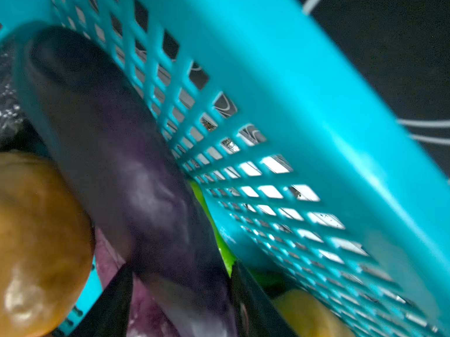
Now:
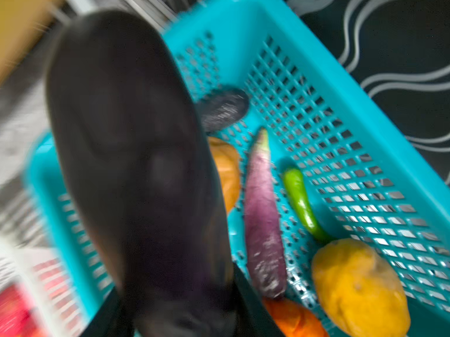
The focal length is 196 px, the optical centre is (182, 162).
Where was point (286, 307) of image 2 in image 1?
out of view
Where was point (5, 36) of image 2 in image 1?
out of view
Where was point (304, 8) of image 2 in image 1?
out of view
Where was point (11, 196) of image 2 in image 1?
out of view
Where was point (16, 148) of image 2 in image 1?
out of view
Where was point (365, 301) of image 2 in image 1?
out of view
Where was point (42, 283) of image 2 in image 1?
out of view
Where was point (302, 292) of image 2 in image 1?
out of view
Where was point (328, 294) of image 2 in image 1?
out of view
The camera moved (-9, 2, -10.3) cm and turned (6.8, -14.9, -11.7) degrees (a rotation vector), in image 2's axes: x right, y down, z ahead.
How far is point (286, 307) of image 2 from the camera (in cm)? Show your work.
In image 1: out of view, so can't triangulate
Depth ≈ 18.8 cm
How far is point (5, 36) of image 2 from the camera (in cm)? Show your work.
In image 1: out of view, so can't triangulate
Depth ≈ 13.3 cm
